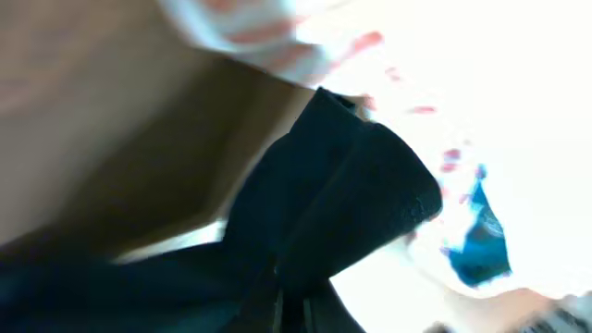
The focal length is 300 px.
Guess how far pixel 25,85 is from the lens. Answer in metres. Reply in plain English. The range from the camera to pixel 25,85 is 0.175 metres.
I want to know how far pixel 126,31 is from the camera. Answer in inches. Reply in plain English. The estimated depth of pixel 126,31 from the camera is 6.8 inches.
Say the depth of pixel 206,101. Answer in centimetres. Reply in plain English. In camera coordinates, pixel 206,101 has a depth of 19.4 centimetres.
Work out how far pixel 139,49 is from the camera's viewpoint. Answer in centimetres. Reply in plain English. The z-distance from the camera to pixel 139,49 is 17.7 centimetres.
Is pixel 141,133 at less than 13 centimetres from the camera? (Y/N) N.
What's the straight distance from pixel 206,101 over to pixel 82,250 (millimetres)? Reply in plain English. Measured in 3D, the distance from pixel 206,101 to pixel 82,250 is 144 millimetres.
